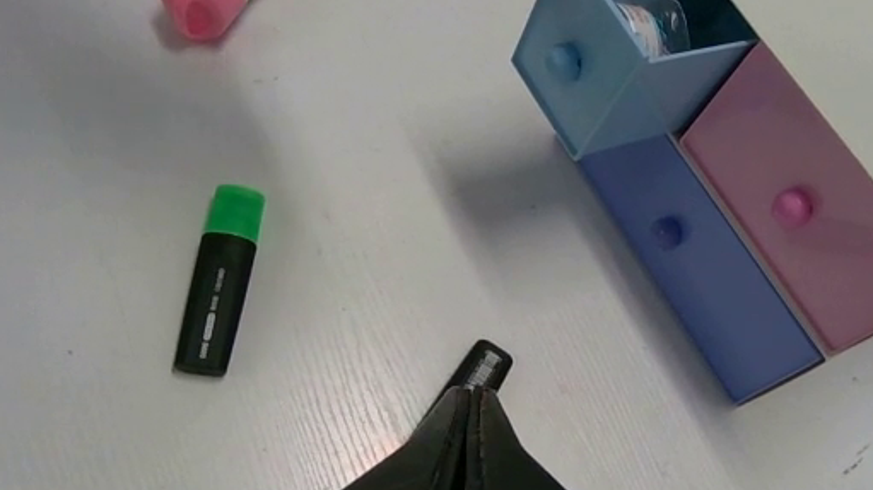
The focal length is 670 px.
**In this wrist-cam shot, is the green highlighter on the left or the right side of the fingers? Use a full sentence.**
Relative to the end effector, the green highlighter falls on the left.

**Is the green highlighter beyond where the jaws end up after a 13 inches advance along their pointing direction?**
No.

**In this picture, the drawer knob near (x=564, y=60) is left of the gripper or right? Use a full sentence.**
To bring the tool in line with the drawer knob near (x=564, y=60), nudge it right.

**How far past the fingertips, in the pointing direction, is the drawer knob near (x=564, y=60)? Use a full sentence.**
Only counting the approach direction, the drawer knob near (x=564, y=60) is forward of the fingertip plane by 9.2 inches.

